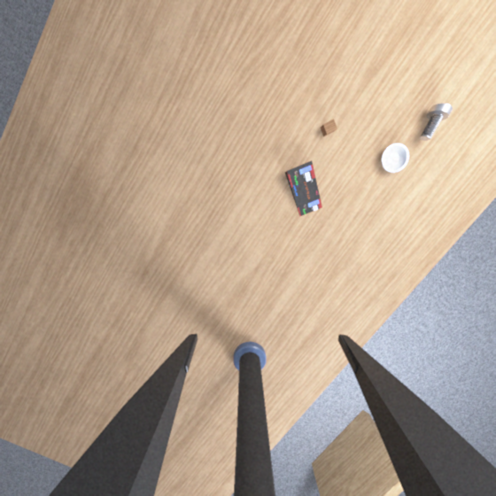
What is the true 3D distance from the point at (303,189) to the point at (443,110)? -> 0.309 m
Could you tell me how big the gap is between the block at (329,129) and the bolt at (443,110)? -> 0.183 m
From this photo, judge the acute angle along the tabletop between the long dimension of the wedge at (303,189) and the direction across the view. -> 68°
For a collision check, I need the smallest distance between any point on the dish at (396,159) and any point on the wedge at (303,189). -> 0.148 m
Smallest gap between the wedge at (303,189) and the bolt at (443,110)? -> 0.237 m
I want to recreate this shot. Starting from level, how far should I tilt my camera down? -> 78°
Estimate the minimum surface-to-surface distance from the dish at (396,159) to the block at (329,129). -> 0.118 m
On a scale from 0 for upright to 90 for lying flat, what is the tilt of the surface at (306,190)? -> 77°
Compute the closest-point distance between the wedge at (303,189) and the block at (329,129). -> 0.061 m
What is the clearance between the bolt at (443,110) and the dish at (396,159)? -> 0.034 m
